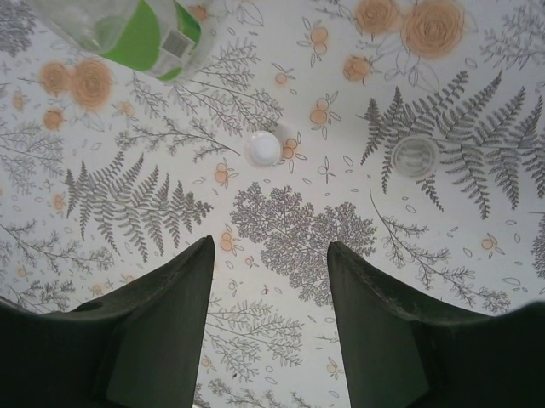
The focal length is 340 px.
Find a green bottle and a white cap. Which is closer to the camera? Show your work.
Green bottle: pixel (128, 31), depth ≈ 19.0 cm
White cap: pixel (262, 148), depth ≈ 26.7 cm
Depths: 19.0 < 26.7
Closer: green bottle
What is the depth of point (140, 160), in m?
0.305
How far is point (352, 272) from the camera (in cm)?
10.2
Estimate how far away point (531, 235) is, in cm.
23.4
